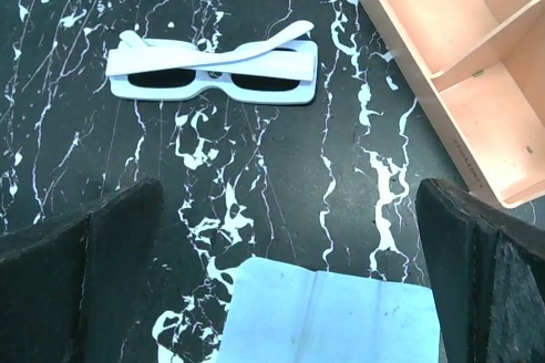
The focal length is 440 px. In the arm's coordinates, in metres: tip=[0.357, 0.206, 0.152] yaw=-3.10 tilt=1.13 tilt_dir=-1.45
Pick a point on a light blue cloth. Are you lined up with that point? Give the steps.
Light blue cloth: at (307, 334)
Spot straight below the gripper: (328, 212)
Gap right in the image ≈ -0.014 m
Gap up in the image ≈ -0.073 m
Image right, in the arm's axes = (cos(yaw), sin(yaw)) = (cos(-3.10), sin(-3.10)) = (-0.999, -0.042)
Image up, in the arm's axes = (-sin(yaw), cos(yaw)) = (0.042, -0.999)
Move = gap right · image right + gap up · image up = -0.014 · (-0.999, -0.042) + (-0.073) · (0.042, -0.999) = (0.011, 0.074) m
Target = tip + move = (0.357, 0.206) + (0.011, 0.074) = (0.368, 0.280) m
Distance to move = √(0.011² + 0.074²) = 0.075 m
Lined up (within 0.02 m)? 0.075 ≥ 0.02, so no
